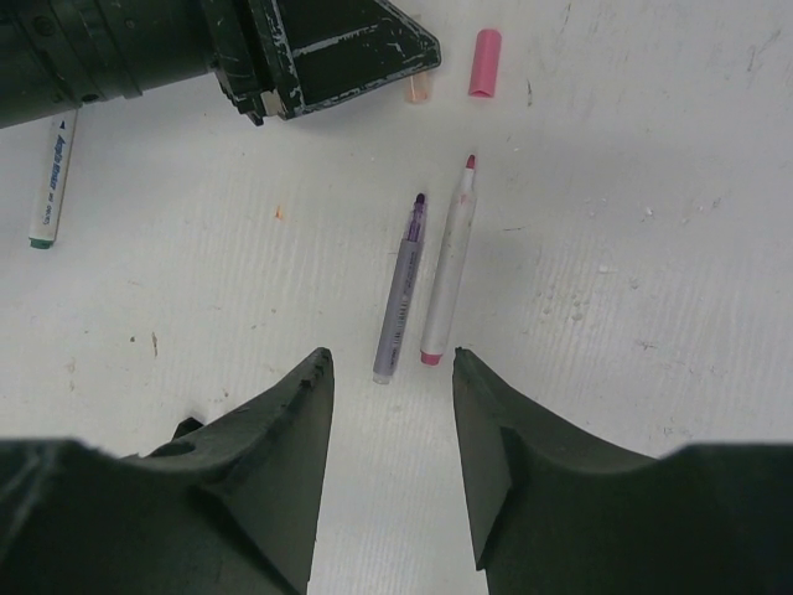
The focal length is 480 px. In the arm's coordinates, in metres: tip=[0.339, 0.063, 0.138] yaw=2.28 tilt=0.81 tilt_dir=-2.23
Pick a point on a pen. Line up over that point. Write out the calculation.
Pen: pixel (405, 269)
Spot straight below the gripper: (439, 313)
Error right in the image ≈ -0.019 m
Error up in the image ≈ 0.024 m
Image right, in the arm's axes = (cos(yaw), sin(yaw)) = (cos(2.28), sin(2.28)) = (-0.651, 0.759)
Image up, in the arm's axes = (-sin(yaw), cos(yaw)) = (-0.759, -0.651)
Move = error right · image right + error up · image up = -0.019 · (-0.651, 0.759) + 0.024 · (-0.759, -0.651) = (-0.006, -0.030) m
New position = tip + move = (0.339, 0.063) + (-0.006, -0.030) = (0.333, 0.033) m
Distance to move = √((-0.006)² + (-0.030)²) = 0.031 m
Already lined up (within 0.02 m)? 0.031 ≥ 0.02, so no
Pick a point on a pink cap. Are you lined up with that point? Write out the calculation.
Pink cap: pixel (488, 40)
Spot straight below the gripper: (439, 313)
Error right in the image ≈ 0.023 m
Error up in the image ≈ 0.139 m
Image right, in the arm's axes = (cos(yaw), sin(yaw)) = (cos(2.28), sin(2.28)) = (-0.651, 0.759)
Image up, in the arm's axes = (-sin(yaw), cos(yaw)) = (-0.759, -0.651)
Move = error right · image right + error up · image up = 0.023 · (-0.651, 0.759) + 0.139 · (-0.759, -0.651) = (-0.120, -0.073) m
New position = tip + move = (0.339, 0.063) + (-0.120, -0.073) = (0.219, -0.010) m
Distance to move = √((-0.120)² + (-0.073)²) = 0.140 m
Lined up (within 0.02 m)? 0.140 ≥ 0.02, so no
